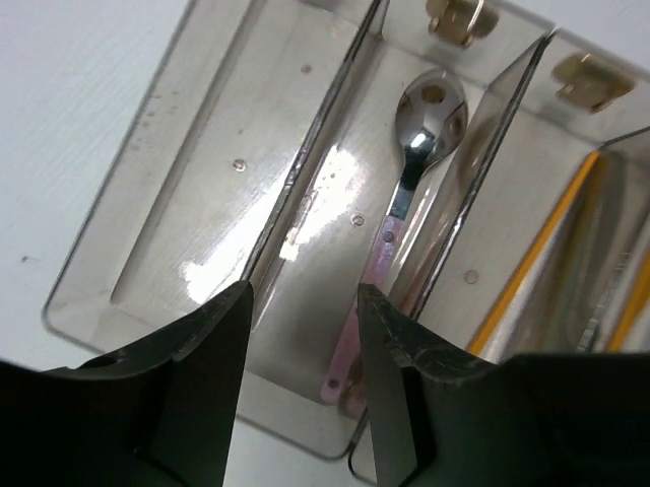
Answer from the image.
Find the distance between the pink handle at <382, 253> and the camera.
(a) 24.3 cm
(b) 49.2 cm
a
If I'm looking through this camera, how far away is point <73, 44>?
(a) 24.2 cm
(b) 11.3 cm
a
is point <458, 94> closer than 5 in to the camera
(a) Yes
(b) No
b
